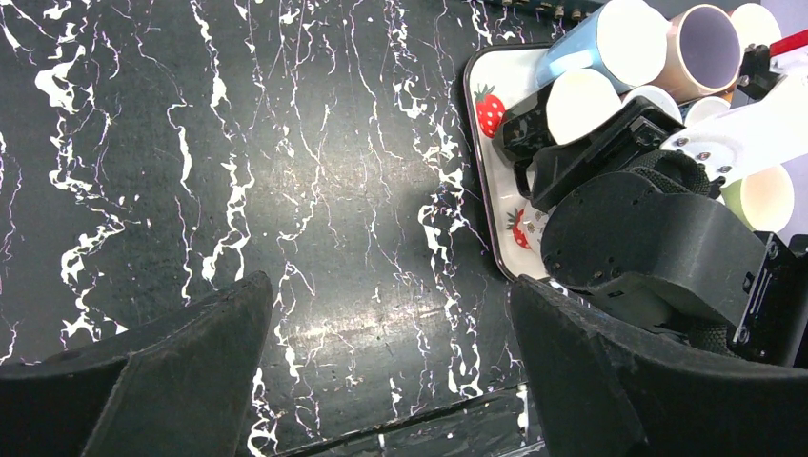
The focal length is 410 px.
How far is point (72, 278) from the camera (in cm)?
34.0
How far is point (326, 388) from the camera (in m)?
0.402
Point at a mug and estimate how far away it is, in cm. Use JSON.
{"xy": [616, 45], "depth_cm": 37.1}
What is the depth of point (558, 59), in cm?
39.5
